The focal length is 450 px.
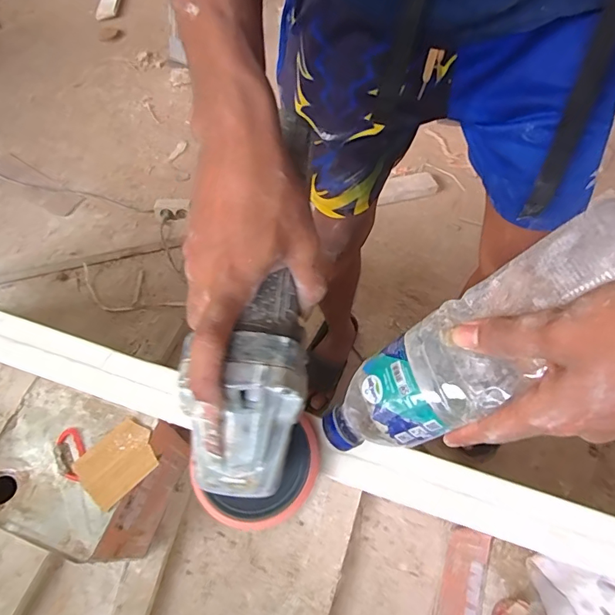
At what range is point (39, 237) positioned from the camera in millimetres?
1306

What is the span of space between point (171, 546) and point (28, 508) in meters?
0.315

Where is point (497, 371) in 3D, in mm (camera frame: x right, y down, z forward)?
(99, 34, 235)

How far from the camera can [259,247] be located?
24.9cm

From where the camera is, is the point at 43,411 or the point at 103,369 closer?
the point at 103,369

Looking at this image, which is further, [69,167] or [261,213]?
[69,167]

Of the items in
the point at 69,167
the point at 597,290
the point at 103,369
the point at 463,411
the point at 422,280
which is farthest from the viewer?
the point at 69,167

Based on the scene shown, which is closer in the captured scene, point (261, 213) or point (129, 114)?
point (261, 213)

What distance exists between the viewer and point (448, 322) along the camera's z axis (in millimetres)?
260

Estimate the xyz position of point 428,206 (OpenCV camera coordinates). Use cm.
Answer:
(36.8, -30.5, 136.2)

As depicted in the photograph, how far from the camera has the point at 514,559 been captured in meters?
0.663

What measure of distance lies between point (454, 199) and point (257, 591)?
1.123 metres

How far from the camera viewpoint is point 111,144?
4.840ft

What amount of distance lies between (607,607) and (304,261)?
2.286 feet

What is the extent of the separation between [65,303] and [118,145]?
23.35 inches

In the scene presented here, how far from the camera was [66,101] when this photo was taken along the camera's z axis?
1593mm

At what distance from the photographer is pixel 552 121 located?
480 millimetres

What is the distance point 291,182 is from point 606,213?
155mm

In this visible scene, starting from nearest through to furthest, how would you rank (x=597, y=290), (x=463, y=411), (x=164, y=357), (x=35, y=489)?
(x=597, y=290)
(x=463, y=411)
(x=35, y=489)
(x=164, y=357)

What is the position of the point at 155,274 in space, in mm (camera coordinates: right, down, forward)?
(-408, -89, 1201)

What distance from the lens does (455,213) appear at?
130.3 cm

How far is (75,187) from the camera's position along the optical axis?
1402 millimetres

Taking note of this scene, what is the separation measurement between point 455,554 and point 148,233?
105.1cm
